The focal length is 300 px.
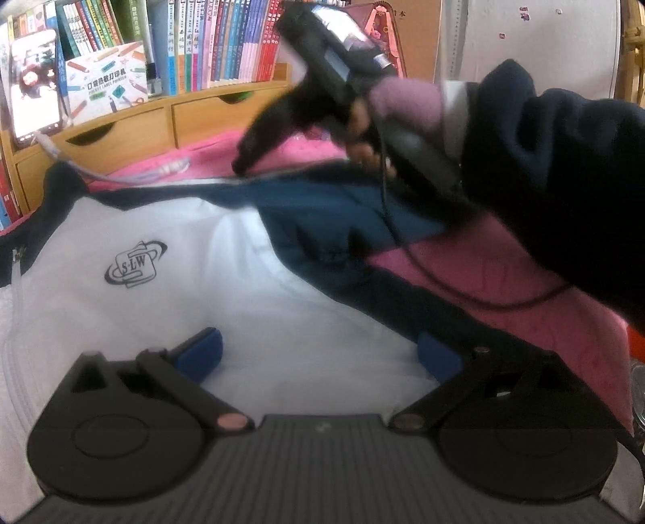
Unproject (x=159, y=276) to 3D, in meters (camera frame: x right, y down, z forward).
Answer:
(-0.098, 0.009, 0.163)

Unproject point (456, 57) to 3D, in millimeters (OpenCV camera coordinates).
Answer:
(258, -389, 441)

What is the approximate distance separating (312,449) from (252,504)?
0.063ft

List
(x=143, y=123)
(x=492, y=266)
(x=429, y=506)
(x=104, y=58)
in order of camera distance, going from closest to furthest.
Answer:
(x=429, y=506) < (x=492, y=266) < (x=104, y=58) < (x=143, y=123)

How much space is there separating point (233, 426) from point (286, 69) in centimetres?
58.5

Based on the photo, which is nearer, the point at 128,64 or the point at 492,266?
the point at 492,266

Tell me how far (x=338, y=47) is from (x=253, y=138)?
10.5cm

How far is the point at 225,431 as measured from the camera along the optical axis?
60 millimetres

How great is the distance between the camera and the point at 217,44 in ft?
1.283

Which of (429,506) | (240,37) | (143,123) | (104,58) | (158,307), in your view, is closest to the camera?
(429,506)

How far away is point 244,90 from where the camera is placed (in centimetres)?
44.1

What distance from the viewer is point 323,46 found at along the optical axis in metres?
0.165

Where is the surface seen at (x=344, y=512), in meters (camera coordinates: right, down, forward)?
(0.004, 0.044, 0.039)

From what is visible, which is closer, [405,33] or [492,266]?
[492,266]

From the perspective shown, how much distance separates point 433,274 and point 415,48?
0.497 metres

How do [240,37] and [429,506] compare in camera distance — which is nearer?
[429,506]

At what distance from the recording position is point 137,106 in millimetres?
322

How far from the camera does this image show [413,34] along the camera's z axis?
0.441 metres

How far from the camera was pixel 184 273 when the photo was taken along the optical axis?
0.545ft

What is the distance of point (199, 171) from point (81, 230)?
18.4 centimetres

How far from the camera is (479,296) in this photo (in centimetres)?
18.9

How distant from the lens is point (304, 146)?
0.418 meters

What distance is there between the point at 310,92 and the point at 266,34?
40.3 cm
